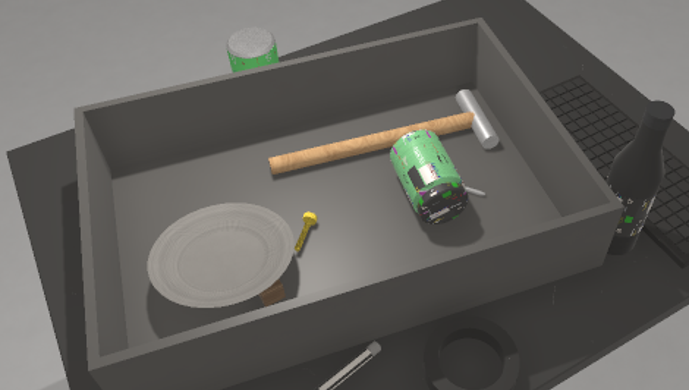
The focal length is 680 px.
depth of the keyboard at x=682, y=195 90.4 centimetres
depth of the spot at x=418, y=189 88.1 centimetres
I want to know how far the marker at x=333, y=381 is from the camera. 77.4 centimetres
If you measured from the camera, would the hammer at x=389, y=137 or the spot at x=575, y=383 be closer? the hammer at x=389, y=137
